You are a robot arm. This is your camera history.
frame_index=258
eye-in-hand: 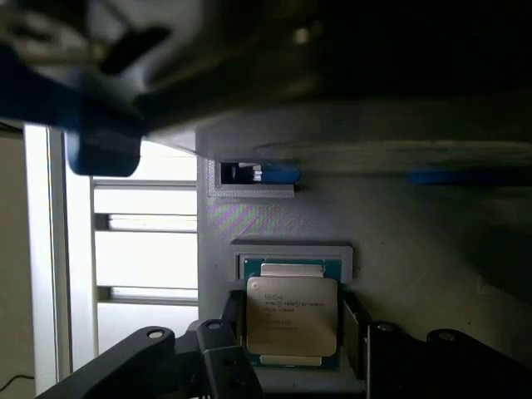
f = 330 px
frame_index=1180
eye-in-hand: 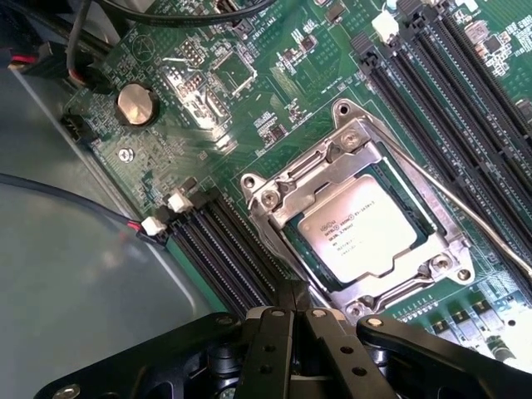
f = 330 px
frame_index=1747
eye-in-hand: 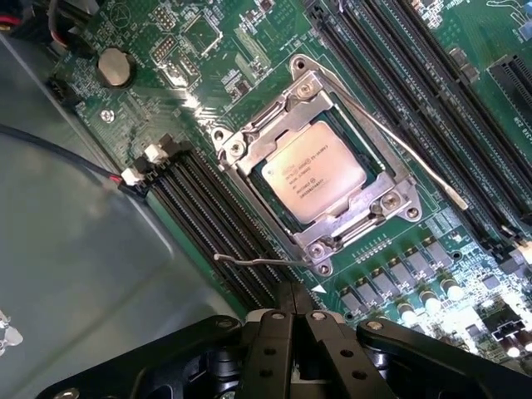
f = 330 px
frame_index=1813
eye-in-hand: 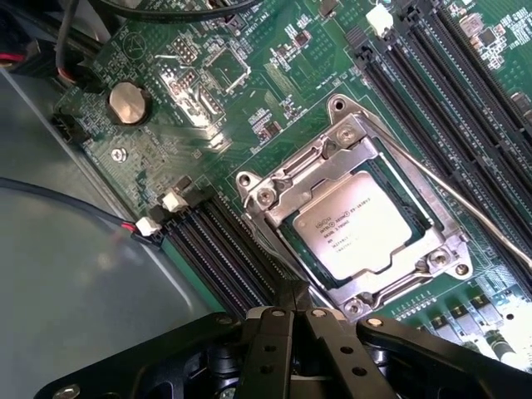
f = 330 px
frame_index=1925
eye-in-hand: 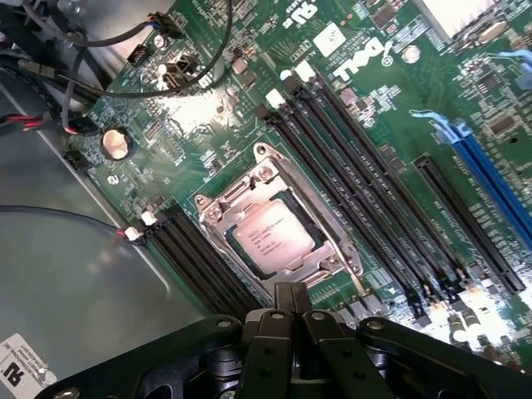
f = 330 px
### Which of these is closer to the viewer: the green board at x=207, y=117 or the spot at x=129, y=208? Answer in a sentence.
Between the green board at x=207, y=117 and the spot at x=129, y=208, the one closer to the camera is the green board at x=207, y=117.

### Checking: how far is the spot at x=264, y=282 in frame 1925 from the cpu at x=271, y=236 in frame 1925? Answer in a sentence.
The cpu at x=271, y=236 in frame 1925 lies at a distance from the spot at x=264, y=282 in frame 1925 of about 1.4 inches.

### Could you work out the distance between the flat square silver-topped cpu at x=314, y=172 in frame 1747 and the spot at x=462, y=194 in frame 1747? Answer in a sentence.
Measured point to point, the flat square silver-topped cpu at x=314, y=172 in frame 1747 and the spot at x=462, y=194 in frame 1747 are 2.8 inches apart.

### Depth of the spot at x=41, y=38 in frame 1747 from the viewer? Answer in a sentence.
The camera sees the spot at x=41, y=38 in frame 1747 at a depth of 6.6 inches.

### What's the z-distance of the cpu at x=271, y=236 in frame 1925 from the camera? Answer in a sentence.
The cpu at x=271, y=236 in frame 1925 sits 8.0 inches from the camera.

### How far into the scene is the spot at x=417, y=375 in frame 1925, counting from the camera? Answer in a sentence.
The spot at x=417, y=375 in frame 1925 lies at roughly 3.5 inches from the camera.

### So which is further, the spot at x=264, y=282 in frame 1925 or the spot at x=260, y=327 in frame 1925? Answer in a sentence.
Depth comparison of the spot at x=264, y=282 in frame 1925 and the spot at x=260, y=327 in frame 1925: the farther is the spot at x=264, y=282 in frame 1925.

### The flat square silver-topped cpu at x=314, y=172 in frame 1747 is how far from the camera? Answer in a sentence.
Relative to the camera, the flat square silver-topped cpu at x=314, y=172 in frame 1747 sits at a depth of 6.4 inches.

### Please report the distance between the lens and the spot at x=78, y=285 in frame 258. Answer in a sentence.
In camera coordinates, the spot at x=78, y=285 in frame 258 has a depth of 6.8 inches.

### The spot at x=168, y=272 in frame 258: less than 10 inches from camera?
yep

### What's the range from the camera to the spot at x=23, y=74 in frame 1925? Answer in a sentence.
Along the camera's viewing axis, the spot at x=23, y=74 in frame 1925 is 9.4 inches out.

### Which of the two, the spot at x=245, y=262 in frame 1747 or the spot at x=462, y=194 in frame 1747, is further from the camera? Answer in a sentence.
Ranking the spot at x=245, y=262 in frame 1747 and the spot at x=462, y=194 in frame 1747 by depth, the farther comes out as the spot at x=245, y=262 in frame 1747.

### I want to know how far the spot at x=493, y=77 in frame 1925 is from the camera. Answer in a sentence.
The spot at x=493, y=77 in frame 1925 is at a depth of 6.0 inches.

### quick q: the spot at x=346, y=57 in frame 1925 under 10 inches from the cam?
yep

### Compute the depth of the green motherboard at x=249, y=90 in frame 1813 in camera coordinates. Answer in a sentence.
The distance from the camera to the green motherboard at x=249, y=90 in frame 1813 is 5.9 inches.

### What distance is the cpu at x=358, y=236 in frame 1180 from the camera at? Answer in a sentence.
The distance between the lens and the cpu at x=358, y=236 in frame 1180 is 5.8 inches.

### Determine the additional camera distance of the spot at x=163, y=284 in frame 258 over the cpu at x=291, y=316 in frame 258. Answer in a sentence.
The front-to-back separation from the cpu at x=291, y=316 in frame 258 back to the spot at x=163, y=284 in frame 258 is 1.0 inches.

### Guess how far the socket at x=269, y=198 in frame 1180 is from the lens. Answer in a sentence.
The distance from the camera to the socket at x=269, y=198 in frame 1180 is 6.2 inches.

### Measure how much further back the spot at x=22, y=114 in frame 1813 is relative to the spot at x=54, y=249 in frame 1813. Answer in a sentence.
Taking the spot at x=54, y=249 in frame 1813 as the reference, the spot at x=22, y=114 in frame 1813 is farther away by 1.1 inches.

